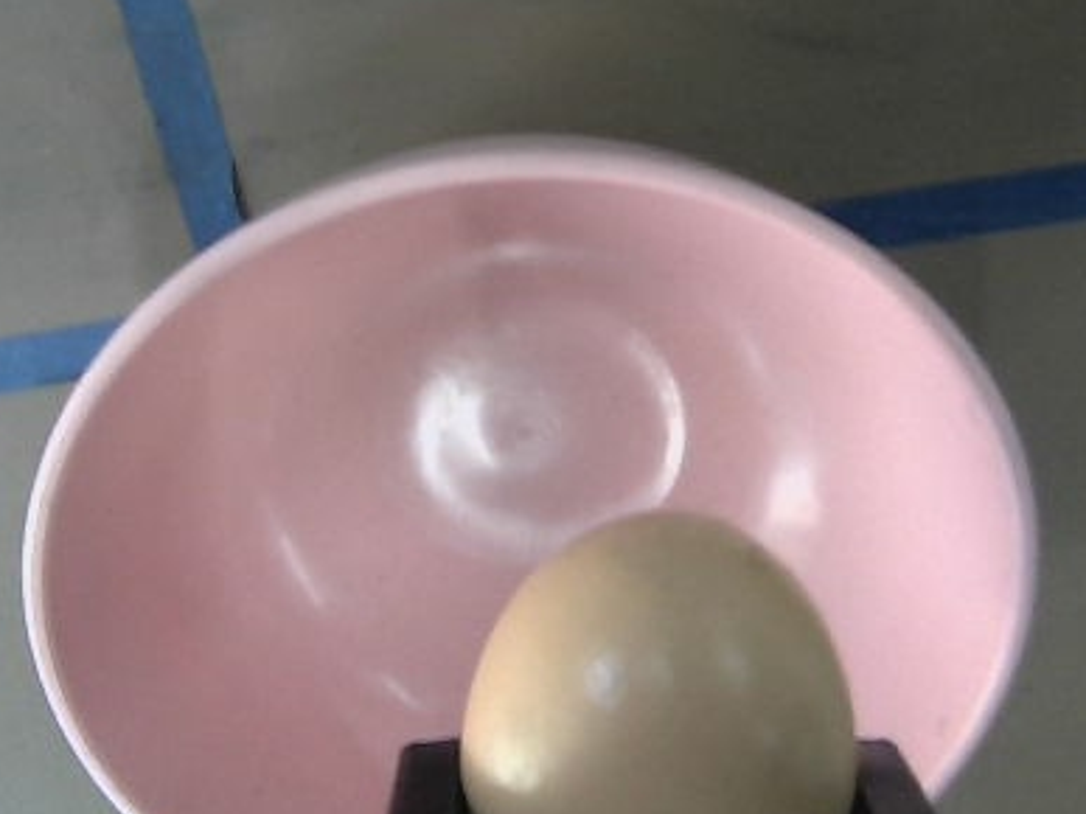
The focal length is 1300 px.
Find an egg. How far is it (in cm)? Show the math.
Position in the image: (660, 736)
Opposite edges: (467, 793), (852, 731)
Apparent span = √((852 − 467)² + (793 − 731)²) = 390 px
Physical span ≈ 4.2 cm
Distance from the camera = focal length × physical span ÷ apparent span = 1300 × 4.2 ÷ 390 = 14.0 cm
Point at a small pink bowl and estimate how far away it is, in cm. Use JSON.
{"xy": [472, 352], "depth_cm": 20.6}
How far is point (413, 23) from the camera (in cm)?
19.1
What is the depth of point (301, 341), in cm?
18.8
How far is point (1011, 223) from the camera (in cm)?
20.9
